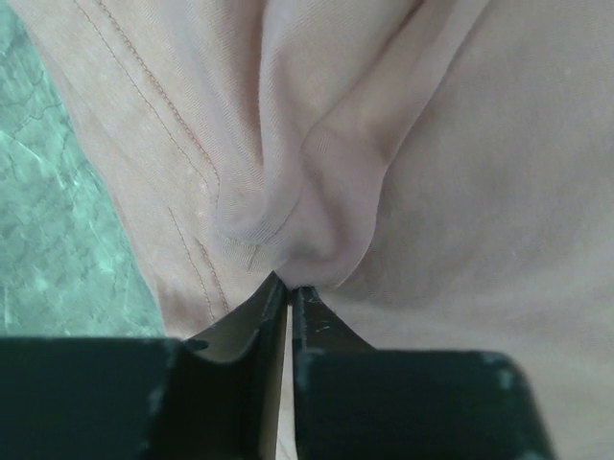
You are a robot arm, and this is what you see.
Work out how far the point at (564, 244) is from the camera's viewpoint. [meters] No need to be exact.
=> 0.14 m
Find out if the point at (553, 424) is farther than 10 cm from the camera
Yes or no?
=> yes
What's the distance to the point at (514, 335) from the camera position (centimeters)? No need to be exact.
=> 15 cm
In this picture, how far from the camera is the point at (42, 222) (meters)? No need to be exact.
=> 0.16 m
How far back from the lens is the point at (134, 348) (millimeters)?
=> 34 mm
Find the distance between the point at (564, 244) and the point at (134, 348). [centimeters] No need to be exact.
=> 15 cm
